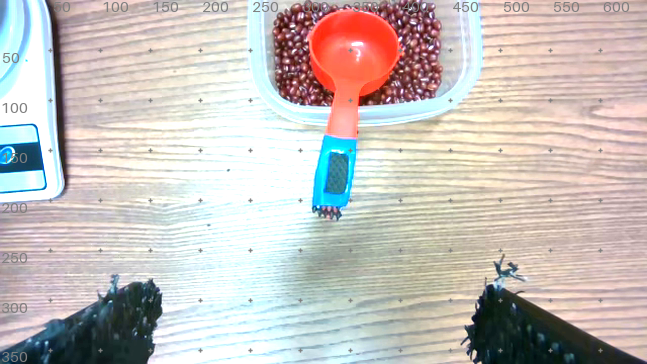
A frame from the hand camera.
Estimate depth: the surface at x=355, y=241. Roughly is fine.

Roughly 291 millimeters.

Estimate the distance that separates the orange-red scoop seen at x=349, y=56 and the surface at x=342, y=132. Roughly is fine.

They're about 84 millimeters apart.

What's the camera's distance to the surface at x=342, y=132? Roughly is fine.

Its depth is about 211 millimeters.

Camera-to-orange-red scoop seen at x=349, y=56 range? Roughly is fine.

Somewhere near 259 millimeters.

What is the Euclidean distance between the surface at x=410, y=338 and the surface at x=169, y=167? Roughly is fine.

~262 millimeters

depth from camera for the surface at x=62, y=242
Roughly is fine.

287 millimeters, roughly.

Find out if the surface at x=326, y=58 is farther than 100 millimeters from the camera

yes

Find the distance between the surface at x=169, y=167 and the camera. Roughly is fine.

Its depth is about 291 millimeters.

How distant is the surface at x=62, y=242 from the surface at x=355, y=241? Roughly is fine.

About 259 millimeters.

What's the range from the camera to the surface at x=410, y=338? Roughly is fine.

Its depth is about 289 millimeters.

